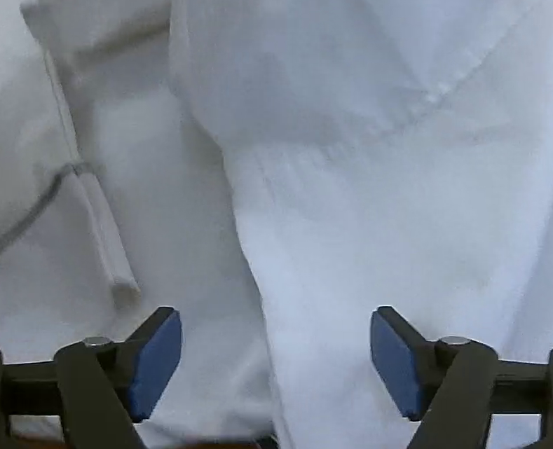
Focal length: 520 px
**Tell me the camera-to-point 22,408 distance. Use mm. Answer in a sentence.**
From where the picture was taken, point 22,408 is about 80 mm away.

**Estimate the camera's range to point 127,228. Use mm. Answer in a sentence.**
In this image, the depth of point 127,228 is roughly 249 mm.

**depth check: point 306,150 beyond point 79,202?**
no

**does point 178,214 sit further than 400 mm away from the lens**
no

